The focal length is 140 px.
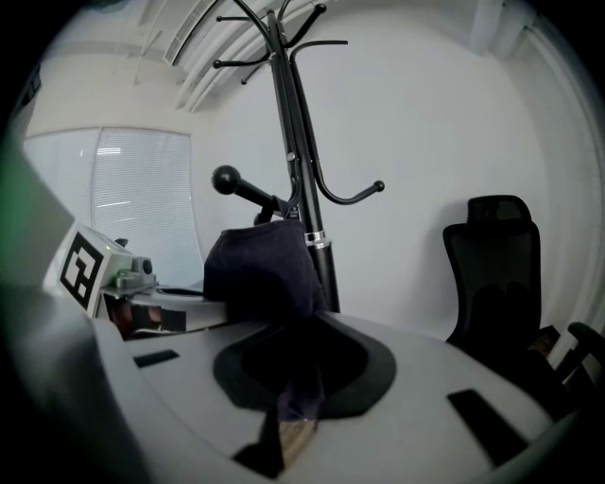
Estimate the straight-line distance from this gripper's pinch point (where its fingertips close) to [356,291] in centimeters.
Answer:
86.9

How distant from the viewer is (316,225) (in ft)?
0.670

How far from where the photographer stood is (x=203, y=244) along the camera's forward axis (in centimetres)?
142.2

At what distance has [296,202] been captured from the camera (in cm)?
17.2

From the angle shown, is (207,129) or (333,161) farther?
(207,129)

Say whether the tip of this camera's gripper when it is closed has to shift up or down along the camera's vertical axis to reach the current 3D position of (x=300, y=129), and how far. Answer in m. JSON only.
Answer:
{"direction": "up", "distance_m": 0.216}

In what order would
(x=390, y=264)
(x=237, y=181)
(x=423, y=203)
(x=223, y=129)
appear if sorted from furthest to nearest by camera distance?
(x=223, y=129), (x=390, y=264), (x=423, y=203), (x=237, y=181)

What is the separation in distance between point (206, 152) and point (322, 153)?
1524 mm

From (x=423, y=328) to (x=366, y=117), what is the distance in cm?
130.2

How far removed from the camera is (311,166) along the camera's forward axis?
0.630 feet

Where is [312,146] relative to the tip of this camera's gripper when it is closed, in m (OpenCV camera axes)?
(0.017, -0.194, 0.087)

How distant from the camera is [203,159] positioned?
137.4 cm

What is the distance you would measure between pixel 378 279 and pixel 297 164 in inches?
31.98

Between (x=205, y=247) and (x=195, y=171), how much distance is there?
907 mm

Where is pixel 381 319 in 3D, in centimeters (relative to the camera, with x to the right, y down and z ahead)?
(49.9, 52.6, 80.4)

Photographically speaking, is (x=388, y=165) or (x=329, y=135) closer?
(x=388, y=165)

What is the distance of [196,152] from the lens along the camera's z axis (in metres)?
1.315

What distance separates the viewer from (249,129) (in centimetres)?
105.1

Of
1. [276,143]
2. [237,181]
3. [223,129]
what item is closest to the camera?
[237,181]

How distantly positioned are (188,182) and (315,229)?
6.016ft

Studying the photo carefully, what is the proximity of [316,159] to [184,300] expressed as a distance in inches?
9.23

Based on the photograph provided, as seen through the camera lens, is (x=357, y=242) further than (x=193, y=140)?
No

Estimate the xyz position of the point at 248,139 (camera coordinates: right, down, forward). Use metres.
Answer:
(-0.514, -0.902, 1.070)

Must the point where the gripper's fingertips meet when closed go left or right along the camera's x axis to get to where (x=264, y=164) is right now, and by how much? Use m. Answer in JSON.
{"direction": "left", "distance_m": 0.320}

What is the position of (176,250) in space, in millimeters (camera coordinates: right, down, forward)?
(-1345, 102, 1184)

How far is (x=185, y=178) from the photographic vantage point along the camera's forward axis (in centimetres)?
125.7

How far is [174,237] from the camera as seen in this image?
1.175m
